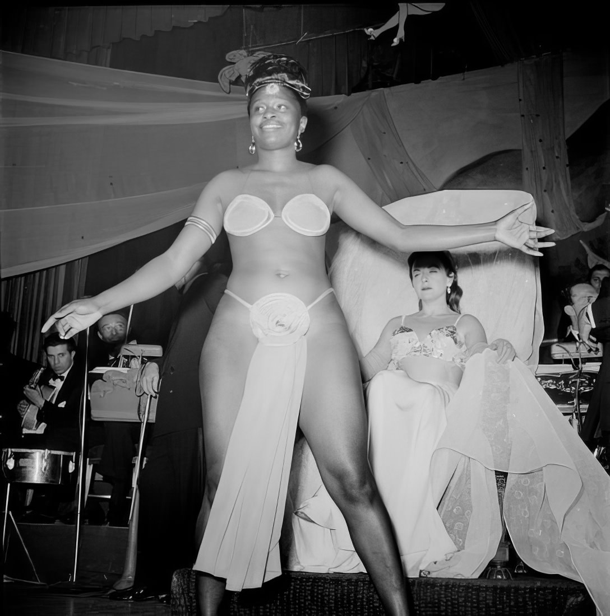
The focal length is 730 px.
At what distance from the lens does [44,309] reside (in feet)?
12.6

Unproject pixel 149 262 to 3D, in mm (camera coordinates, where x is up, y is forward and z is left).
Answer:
(217, 3521, 747)

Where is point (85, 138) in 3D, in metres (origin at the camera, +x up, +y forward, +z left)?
(0.93, 4.01, 1.20)

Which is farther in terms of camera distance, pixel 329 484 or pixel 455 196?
pixel 455 196

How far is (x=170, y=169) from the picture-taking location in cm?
394

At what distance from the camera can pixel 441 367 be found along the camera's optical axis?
3.52 meters

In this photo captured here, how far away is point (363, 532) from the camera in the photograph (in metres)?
3.09

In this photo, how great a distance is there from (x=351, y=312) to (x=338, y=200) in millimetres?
567

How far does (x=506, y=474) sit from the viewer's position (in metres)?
3.35

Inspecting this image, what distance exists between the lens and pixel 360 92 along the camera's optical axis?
4.01m

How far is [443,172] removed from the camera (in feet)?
12.9

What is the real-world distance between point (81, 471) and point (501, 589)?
204 cm

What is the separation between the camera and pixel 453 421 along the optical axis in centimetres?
339

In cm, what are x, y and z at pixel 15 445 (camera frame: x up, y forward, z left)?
(-69, 367, 145)

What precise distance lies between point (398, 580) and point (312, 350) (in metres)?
1.05

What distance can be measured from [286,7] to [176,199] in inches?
49.8

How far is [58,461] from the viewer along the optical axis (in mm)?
3609

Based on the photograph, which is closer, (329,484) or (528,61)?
(329,484)

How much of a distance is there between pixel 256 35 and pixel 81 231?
1443mm

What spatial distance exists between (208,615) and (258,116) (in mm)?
2321
